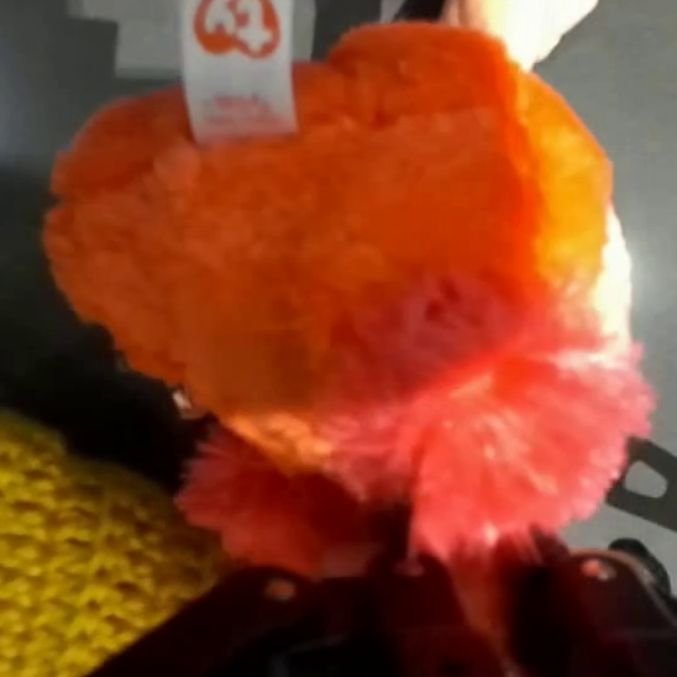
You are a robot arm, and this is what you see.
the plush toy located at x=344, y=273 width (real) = 74 mm
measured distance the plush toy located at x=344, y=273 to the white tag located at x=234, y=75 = 31 mm
